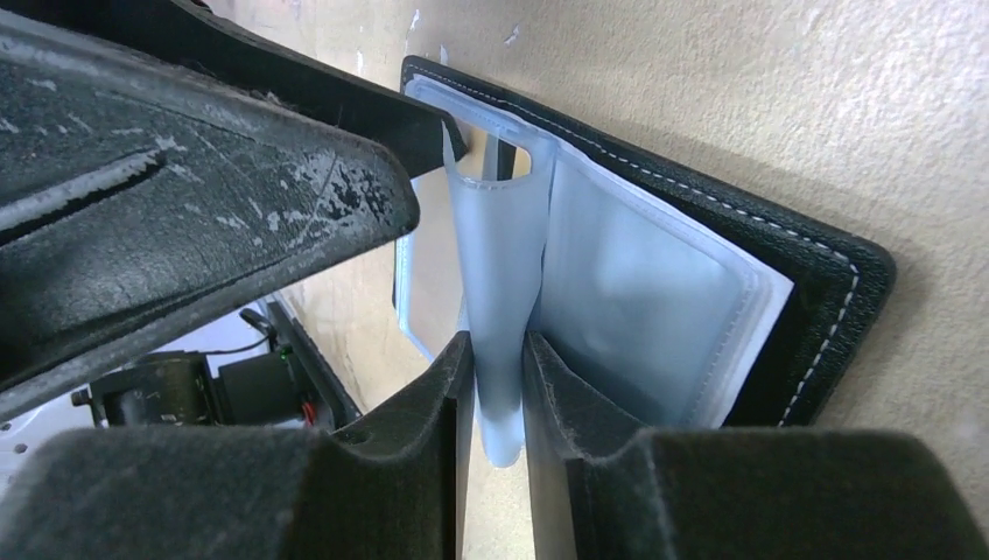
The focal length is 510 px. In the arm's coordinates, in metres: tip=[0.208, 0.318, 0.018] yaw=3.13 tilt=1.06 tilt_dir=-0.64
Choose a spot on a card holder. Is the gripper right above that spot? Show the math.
Card holder: pixel (699, 296)
Where the gripper would land: (530, 330)
Error right in the picture ≈ 0.063 m
Error up in the picture ≈ 0.034 m
Picture right, in the arm's axes = (cos(yaw), sin(yaw)) = (cos(3.13), sin(3.13)) = (-1.000, 0.012)
Picture up, in the arm's axes = (-sin(yaw), cos(yaw)) = (-0.012, -1.000)
Move = error right × picture right + error up × picture up = 0.063 × (-1.000, 0.012) + 0.034 × (-0.012, -1.000) = (-0.063, -0.033) m
Target = tip + move = (0.208, 0.318) + (-0.063, -0.033) = (0.145, 0.285) m
Length of the move = √((-0.063)² + (-0.033)²) = 0.071 m
Lined up (within 0.02 m)? 0.071 ≥ 0.02, so no
